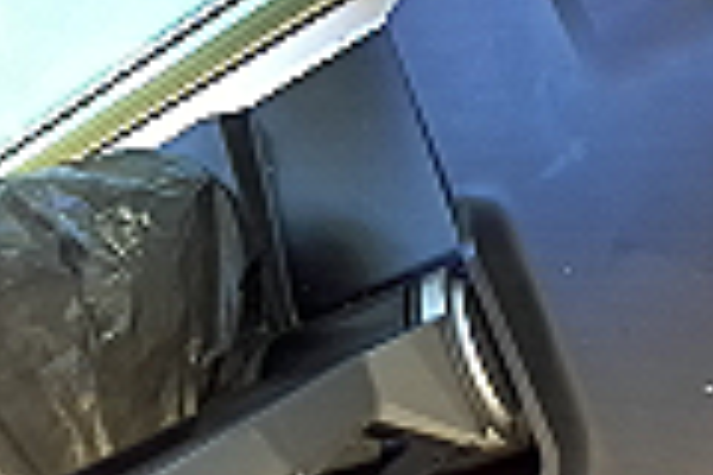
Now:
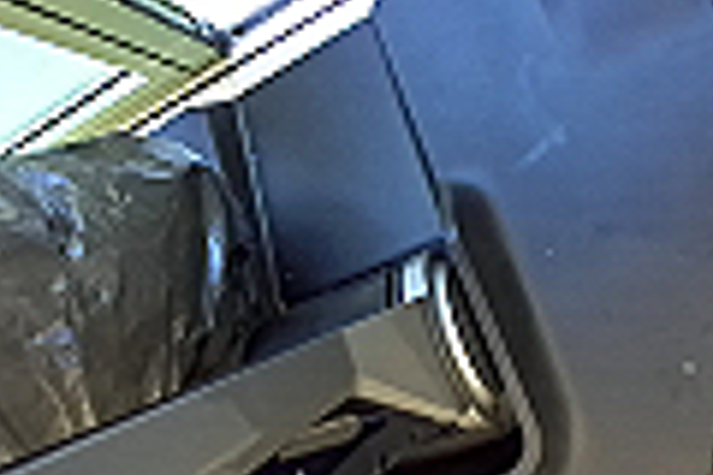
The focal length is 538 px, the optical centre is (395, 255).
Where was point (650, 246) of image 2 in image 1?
[670, 264]
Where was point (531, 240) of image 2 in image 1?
[549, 257]
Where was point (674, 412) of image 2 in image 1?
[694, 433]
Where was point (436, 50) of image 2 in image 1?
[453, 64]
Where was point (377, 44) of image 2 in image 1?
[394, 59]
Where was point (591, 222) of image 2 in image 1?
[609, 239]
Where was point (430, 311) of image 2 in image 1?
[448, 329]
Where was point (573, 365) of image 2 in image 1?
[591, 383]
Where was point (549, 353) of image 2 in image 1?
[567, 371]
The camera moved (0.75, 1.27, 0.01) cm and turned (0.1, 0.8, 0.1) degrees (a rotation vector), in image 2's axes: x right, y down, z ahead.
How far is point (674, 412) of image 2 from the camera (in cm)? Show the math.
Same point in image 1: (694, 433)
Lens distortion: small
Without the rotation = (694, 433) rotated by (-0.1, -0.8, -0.1) degrees = (685, 432)
Parallax in y = 432 - 412 = 20 px
Pixels from centre = 432 - 255 = 177 px
Depth = (focal length * move down - pixels from centre * move ahead) / parallax = (538 * 1.27 - 177 * 0.01) / 20 = (683.26 - 1.77) / 20 = 681.49 / 20 = 34.1 cm
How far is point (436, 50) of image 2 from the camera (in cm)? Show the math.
Same point in image 1: (453, 64)
Lens distortion: small
Without the rotation = (453, 64) rotated by (-0.1, -0.8, -0.1) degrees = (445, 65)
Parallax in y = 65 - 50 = 15 px
Pixels from centre = 65 - 255 = -190 px
Depth = (focal length * move down - pixels from centre * move ahead) / parallax = (538 * 1.27 - (-190) * 0.01) / 15 = (683.26 - (-1.9)) / 15 = 685.16 / 15 = 45.7 cm
